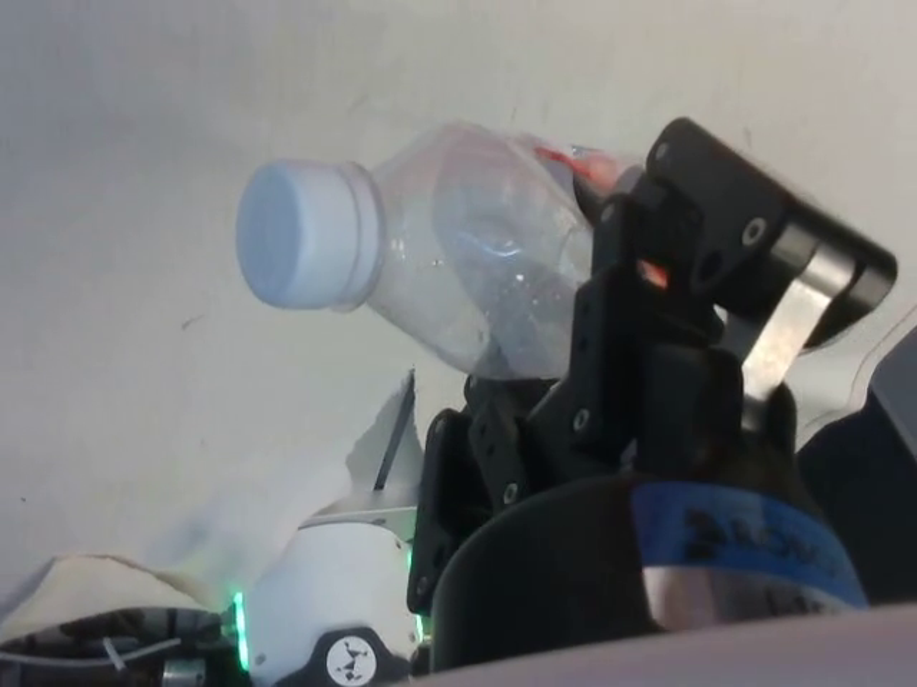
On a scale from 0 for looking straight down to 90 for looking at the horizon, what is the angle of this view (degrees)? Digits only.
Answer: 52
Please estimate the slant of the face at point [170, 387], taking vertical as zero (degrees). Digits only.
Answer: 90
